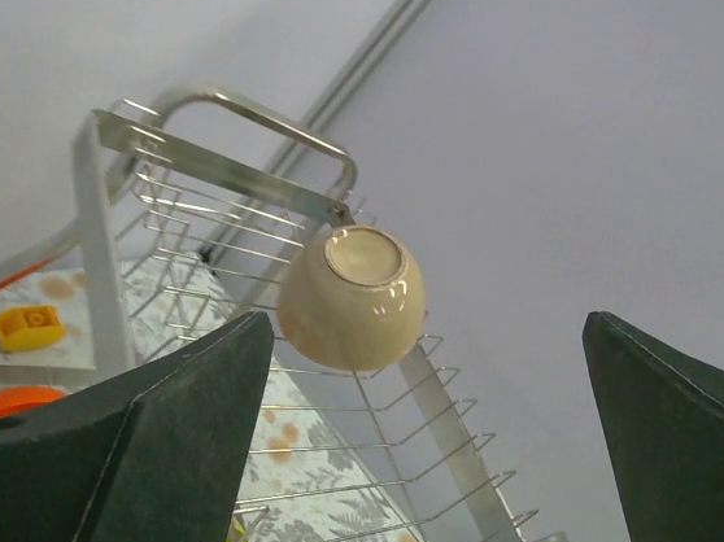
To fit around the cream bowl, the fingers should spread 11 cm.
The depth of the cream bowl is 38 cm.
